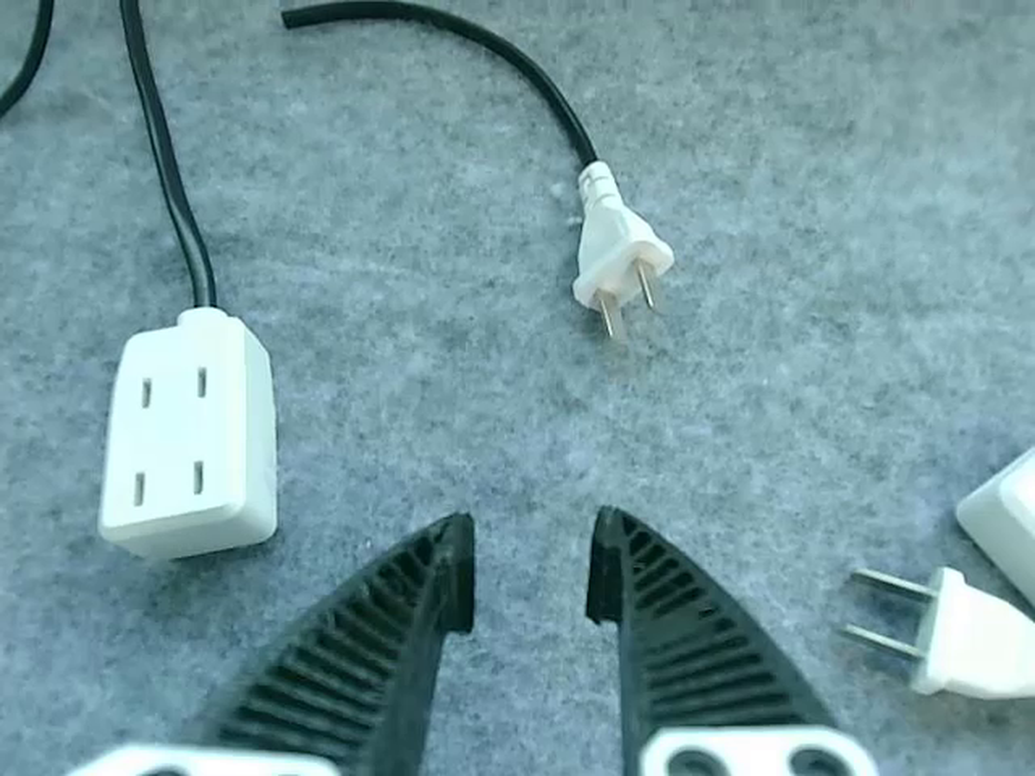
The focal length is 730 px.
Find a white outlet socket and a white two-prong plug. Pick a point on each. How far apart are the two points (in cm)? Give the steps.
White outlet socket: at (186, 434), depth ≈ 15.2 cm
White two-prong plug: at (618, 257), depth ≈ 17.1 cm
Offset across the image ≈ 10.0 cm
Depth offset = 17.1 − 15.2 = 1.9 cm
Total distance = √(offset across the image² + depth offset²) = √(10.0² + 1.9²) = 10.2 cm
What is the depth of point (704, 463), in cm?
16.9
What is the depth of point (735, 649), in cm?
9.4
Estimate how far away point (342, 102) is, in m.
0.212
